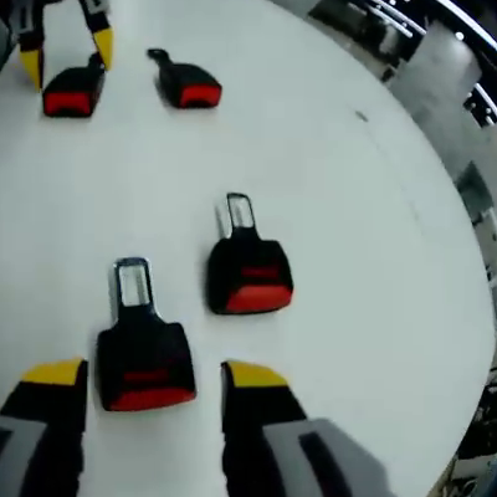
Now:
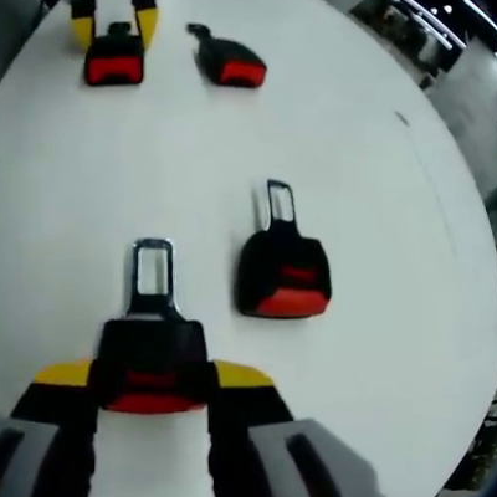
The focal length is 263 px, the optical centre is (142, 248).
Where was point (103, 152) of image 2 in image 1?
[77, 180]
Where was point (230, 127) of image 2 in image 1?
[190, 147]
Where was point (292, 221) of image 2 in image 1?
[252, 227]
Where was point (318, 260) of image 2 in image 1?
[278, 258]
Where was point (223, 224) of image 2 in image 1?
[189, 236]
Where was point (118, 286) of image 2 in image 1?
[103, 300]
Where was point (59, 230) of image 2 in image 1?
[43, 254]
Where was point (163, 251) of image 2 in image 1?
[140, 268]
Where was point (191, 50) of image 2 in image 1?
[152, 75]
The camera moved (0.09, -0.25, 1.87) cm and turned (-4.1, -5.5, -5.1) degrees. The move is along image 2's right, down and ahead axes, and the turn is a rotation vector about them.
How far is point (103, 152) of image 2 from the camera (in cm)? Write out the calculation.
In image 1: (77, 180)
Lens distortion: too large to triangulate
Depth ≈ 17.0 cm
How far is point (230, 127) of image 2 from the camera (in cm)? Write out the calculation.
In image 1: (190, 147)
Lens distortion: too large to triangulate
Depth ≈ 18.4 cm
